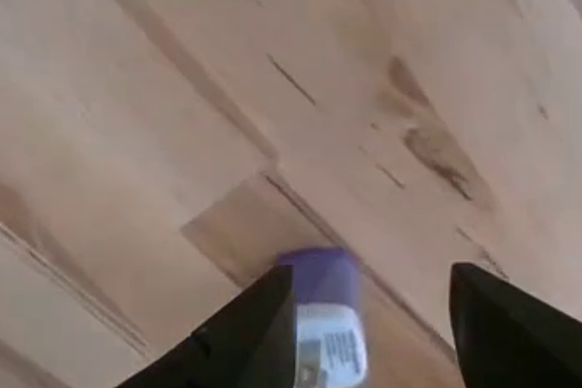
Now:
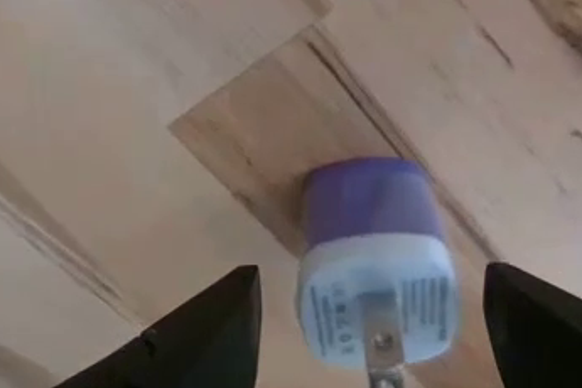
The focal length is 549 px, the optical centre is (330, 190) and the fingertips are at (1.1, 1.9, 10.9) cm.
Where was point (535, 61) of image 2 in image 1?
[418, 184]
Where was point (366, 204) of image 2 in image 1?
[312, 279]
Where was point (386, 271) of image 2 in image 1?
[319, 326]
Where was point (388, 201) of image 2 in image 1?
[326, 277]
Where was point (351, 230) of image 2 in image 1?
[297, 299]
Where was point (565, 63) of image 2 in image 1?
[440, 185]
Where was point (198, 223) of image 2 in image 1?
[198, 292]
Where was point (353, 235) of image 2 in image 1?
[300, 301]
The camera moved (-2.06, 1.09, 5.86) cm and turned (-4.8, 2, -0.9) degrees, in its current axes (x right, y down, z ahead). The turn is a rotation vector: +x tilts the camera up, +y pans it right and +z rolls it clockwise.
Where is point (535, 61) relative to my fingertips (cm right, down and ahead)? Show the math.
In image 1: (418, 184)
Lens distortion: small
With the camera's turn undone = (418, 184) rotated by (4.8, -2, 0.9) degrees = (399, 139)
Shift in x = 399 - 535 = -136 px
Pixels from centre = 399 - 330 = 69 px
Depth = (focal length * move right - pixels from centre * move ahead) / shift = (549 * (-2.06) - 69 * 5.86) / (-136) = (-1130.94 - 404.34) / (-136) = -1535.28 / (-136) = 11.3 cm
Right of the camera = (x - centre x) * depth / focal length = (535 - 330) * 11.3 / 549 = 4.2 cm
Down from the camera = (y - centre y) * depth / focal length = (61 - 190) * 11.3 / 549 = -2.7 cm
Offset = (right, down, depth) - fingertips = (4.2, -2.7, 11.3) - (1.1, 1.9, 10.9) = (3.1, -4.6, 0.4) cm
Would the fingertips close on that exact spot? no
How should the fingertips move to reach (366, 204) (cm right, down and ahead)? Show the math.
In image 1: (312, 279)
Lens distortion: small
With the camera's turn undone = (312, 279) rotated by (4.8, -2, 0.9) degrees = (292, 232)
Shift in x = 292 - 366 = -74 px
Pixels from centre = 292 - 330 = -38 px
Depth = (focal length * move right - pixels from centre * move ahead) / shift = (549 * (-2.06) - (-38) * 5.86) / (-74) = (-1130.94 - (-222.68)) / (-74) = -908.26 / (-74) = 12.3 cm
Right of the camera = (x - centre x) * depth / focal length = (366 - 330) * 12.3 / 549 = 0.8 cm
Down from the camera = (y - centre y) * depth / focal length = (204 - 190) * 12.3 / 549 = 0.3 cm
Offset = (right, down, depth) - fingertips = (0.8, 0.3, 12.3) - (1.1, 1.9, 10.9) = (-0.3, -1.6, 1.4) cm
Would the fingertips close on that exact spot? no
